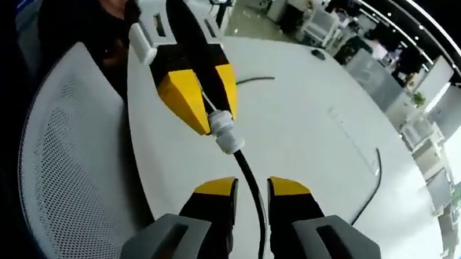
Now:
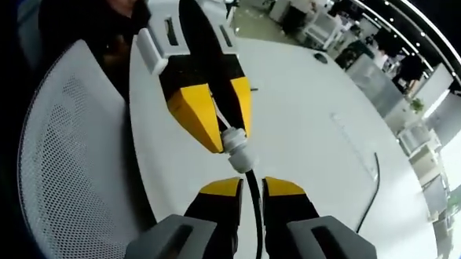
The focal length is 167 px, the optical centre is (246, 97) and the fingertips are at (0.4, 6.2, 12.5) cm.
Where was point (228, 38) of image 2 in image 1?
[212, 30]
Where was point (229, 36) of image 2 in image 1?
[213, 28]
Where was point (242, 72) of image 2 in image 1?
[226, 60]
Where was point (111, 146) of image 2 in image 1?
[110, 144]
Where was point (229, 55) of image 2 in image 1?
[213, 44]
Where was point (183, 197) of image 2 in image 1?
[181, 196]
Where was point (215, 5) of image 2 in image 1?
[199, 2]
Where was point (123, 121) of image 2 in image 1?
[122, 120]
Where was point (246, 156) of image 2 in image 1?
[232, 137]
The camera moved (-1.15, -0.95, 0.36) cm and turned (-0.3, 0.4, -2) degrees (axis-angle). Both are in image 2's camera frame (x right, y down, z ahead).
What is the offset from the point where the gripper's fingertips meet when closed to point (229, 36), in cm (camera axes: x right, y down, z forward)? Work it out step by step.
Match in image 1: (213, 28)
Lens distortion: too large to triangulate
Estimated depth ≈ 13.8 cm
Right of the camera ≈ -1.4 cm
Down from the camera ≈ -5.3 cm
Offset = (right, down, depth) - fingertips = (-1.4, -5.3, 13.8) - (0.4, 6.2, 12.5) = (-1.8, -11.5, 1.3) cm
Between the fingers? no
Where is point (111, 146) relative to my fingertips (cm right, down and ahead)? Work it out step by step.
Match in image 1: (110, 144)
Lens distortion: too large to triangulate
Estimated depth ≈ 19.9 cm
Right of the camera ≈ -22.1 cm
Down from the camera ≈ 8.1 cm
Offset = (right, down, depth) - fingertips = (-22.1, 8.1, 19.9) - (0.4, 6.2, 12.5) = (-22.5, 1.9, 7.4) cm
Between the fingers? no
